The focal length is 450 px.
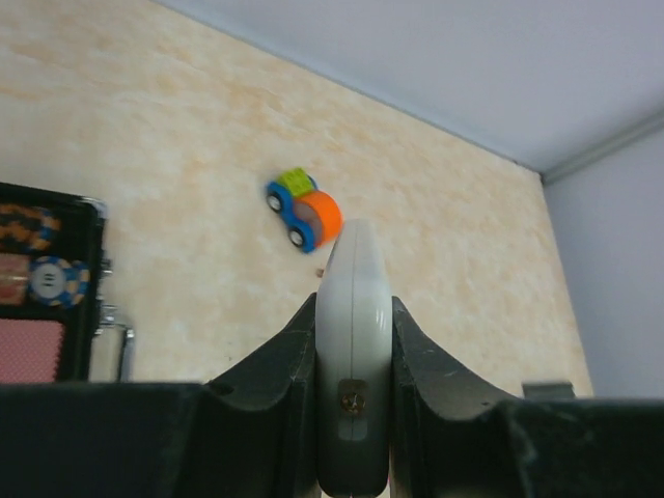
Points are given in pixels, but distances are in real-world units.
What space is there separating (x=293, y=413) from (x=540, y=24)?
72.0 cm

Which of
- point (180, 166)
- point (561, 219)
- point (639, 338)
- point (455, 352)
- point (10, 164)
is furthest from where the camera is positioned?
point (561, 219)

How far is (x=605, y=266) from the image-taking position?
0.88 meters

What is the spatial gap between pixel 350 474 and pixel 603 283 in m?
0.95

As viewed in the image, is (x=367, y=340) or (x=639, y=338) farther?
(x=639, y=338)

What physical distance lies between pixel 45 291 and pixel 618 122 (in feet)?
3.17

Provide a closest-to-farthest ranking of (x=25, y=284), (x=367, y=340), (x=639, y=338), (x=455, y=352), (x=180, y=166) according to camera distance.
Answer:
(x=367, y=340) → (x=25, y=284) → (x=180, y=166) → (x=455, y=352) → (x=639, y=338)

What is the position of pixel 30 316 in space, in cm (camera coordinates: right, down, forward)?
(-23.2, 5.2, 35.4)

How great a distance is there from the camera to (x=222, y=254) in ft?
1.59

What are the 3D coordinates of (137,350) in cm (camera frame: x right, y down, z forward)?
(-17.3, 9.0, 40.8)

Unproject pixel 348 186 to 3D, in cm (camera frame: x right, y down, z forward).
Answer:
(2.3, -8.7, 62.4)

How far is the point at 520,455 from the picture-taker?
0.122 ft

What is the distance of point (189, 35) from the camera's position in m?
0.56

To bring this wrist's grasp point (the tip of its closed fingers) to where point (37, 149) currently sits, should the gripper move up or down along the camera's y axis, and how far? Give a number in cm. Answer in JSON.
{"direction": "up", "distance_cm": 11.0}

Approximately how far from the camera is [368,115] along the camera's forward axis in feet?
2.31

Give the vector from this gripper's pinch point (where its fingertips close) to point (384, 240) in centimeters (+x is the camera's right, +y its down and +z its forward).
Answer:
(6.6, -3.2, 47.6)

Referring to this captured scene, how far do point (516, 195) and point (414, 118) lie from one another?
0.900 feet

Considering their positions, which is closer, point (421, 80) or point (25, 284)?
point (25, 284)

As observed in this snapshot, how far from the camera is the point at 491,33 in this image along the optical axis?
63.7 centimetres

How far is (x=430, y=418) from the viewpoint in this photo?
6.1cm

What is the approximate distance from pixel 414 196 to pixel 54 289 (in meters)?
0.50

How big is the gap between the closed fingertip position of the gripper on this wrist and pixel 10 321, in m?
0.32

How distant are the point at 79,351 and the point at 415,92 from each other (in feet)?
2.04

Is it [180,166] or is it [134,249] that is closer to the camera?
[134,249]

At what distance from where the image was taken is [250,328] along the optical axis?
0.47 m

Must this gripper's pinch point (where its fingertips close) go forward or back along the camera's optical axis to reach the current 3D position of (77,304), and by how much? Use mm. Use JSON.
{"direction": "forward", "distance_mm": 213}

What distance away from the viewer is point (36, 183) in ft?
1.35
